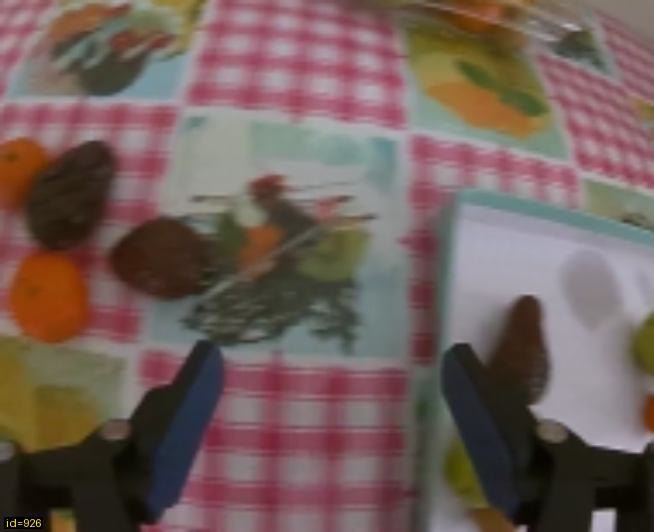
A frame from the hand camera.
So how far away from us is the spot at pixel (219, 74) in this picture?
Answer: About 8.3 inches from the camera.
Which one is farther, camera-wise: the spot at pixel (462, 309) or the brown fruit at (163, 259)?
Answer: The spot at pixel (462, 309) is the more distant one.
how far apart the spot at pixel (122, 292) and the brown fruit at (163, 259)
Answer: I get 1.4 inches.
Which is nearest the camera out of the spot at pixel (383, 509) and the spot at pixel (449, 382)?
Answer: The spot at pixel (449, 382) is nearer.
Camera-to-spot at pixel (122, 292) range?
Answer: It's about 6.9 inches away.
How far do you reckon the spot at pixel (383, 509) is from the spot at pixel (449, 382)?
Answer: About 4.1 inches apart.
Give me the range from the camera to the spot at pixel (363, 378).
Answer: I'd estimate 7.3 inches.
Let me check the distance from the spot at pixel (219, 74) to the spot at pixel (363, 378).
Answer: Looks like 7.0 inches.
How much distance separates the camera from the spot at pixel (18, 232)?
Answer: 6.7 inches.
